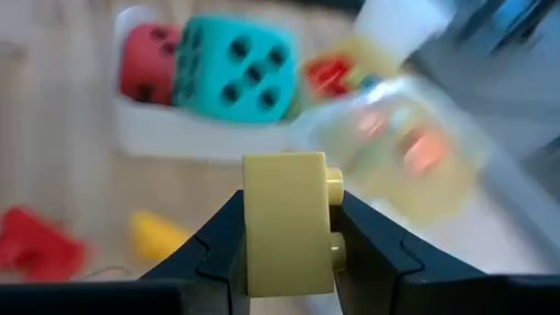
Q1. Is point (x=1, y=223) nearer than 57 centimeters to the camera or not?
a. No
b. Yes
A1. b. Yes

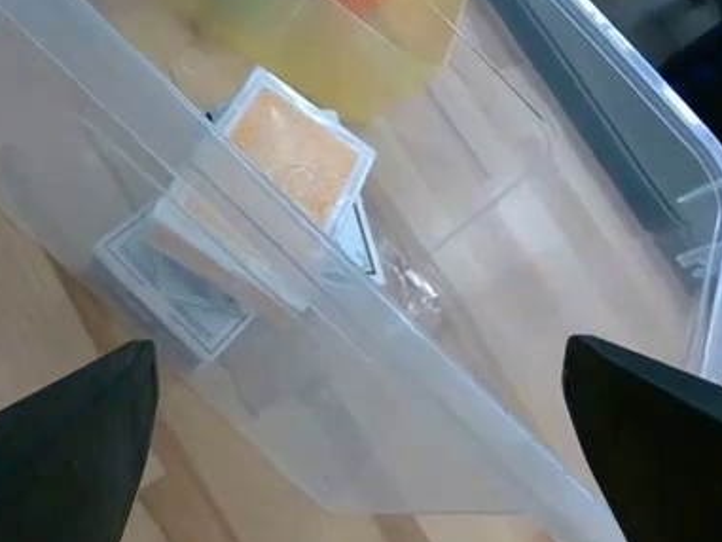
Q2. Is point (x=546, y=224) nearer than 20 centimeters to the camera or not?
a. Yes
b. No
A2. b. No

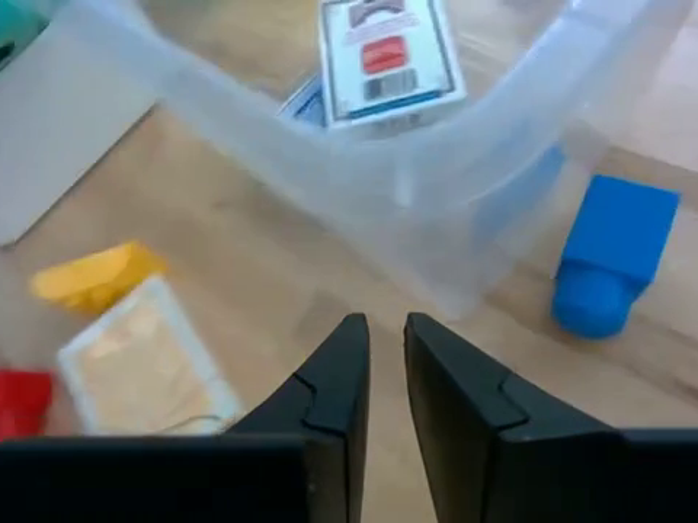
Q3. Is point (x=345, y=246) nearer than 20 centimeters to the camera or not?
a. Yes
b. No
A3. b. No

